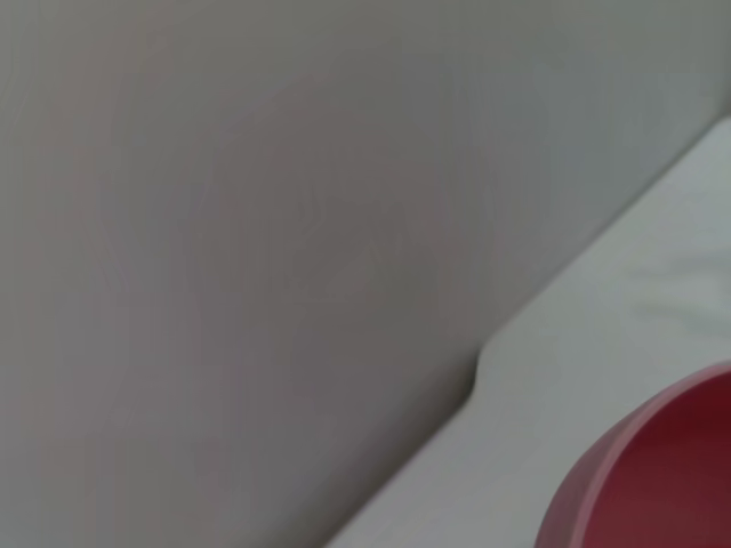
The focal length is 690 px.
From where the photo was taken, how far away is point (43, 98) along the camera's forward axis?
0.792 ft

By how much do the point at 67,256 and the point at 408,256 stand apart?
0.194m

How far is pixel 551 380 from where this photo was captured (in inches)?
16.57

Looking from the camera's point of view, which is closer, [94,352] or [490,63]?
[94,352]

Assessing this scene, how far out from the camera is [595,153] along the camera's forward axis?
1.660 ft

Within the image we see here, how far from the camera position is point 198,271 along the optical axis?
0.307m

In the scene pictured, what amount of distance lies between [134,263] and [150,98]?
0.066m

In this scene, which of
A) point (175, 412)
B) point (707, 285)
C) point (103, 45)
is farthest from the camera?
point (707, 285)

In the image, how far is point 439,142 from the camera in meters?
0.385

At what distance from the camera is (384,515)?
1.227ft

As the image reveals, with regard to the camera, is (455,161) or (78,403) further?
(455,161)

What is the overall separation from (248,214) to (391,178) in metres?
0.090

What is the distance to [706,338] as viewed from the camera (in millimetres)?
420

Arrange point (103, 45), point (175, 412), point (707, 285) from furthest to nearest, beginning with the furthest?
point (707, 285) > point (175, 412) > point (103, 45)

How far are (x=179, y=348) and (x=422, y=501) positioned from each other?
15.7cm

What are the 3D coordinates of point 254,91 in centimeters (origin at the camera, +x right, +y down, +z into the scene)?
(-4.4, -7.8, 29.5)

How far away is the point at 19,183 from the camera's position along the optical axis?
0.806ft

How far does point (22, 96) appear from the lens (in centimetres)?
23.6

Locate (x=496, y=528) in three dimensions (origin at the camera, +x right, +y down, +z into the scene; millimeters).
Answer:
(70, 127, 354)

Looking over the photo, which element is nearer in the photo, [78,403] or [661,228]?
[78,403]

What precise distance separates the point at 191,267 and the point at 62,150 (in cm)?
7.5

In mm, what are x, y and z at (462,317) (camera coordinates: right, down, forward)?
(69, 27, 461)
